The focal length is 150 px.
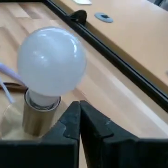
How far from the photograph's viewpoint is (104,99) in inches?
11.91

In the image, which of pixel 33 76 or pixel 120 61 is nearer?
pixel 33 76

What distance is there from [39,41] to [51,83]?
32mm

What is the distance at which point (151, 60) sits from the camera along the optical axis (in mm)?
469

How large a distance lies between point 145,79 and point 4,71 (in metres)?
0.30

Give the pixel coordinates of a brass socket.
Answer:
[36,116]

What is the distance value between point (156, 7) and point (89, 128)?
1103 mm

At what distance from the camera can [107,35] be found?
1.613 ft

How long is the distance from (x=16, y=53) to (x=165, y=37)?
590 mm

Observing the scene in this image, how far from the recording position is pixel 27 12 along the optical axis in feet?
1.47

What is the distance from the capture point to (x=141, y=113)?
310 mm

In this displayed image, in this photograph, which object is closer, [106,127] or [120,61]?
[106,127]

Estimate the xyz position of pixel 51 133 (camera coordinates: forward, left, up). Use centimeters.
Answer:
(6.2, 1.4, -2.0)

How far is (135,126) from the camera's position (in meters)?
0.28

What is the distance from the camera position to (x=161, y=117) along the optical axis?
322mm

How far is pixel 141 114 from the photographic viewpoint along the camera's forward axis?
0.31 metres

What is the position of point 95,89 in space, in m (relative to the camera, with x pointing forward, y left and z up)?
(0.315, -0.023, -0.010)

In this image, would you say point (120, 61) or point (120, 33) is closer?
point (120, 61)
